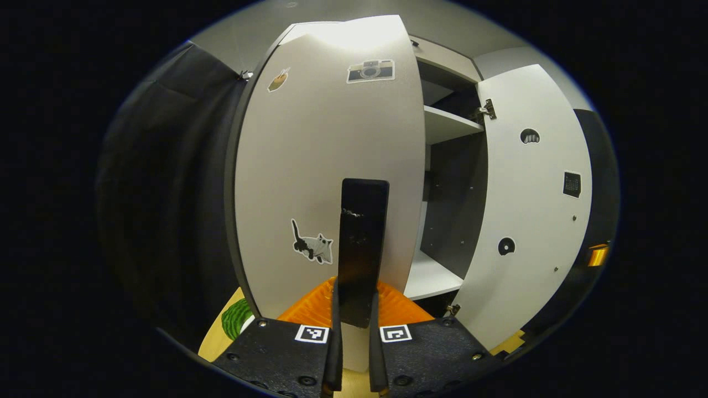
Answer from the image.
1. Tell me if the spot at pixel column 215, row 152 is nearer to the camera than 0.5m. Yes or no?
yes
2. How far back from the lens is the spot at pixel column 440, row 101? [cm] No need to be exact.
16cm
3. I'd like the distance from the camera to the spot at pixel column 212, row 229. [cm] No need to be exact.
24cm
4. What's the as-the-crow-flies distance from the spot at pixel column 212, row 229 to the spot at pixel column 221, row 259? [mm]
69mm
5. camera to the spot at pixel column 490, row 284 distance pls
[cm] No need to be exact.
9cm
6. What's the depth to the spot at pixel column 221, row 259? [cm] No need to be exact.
25cm
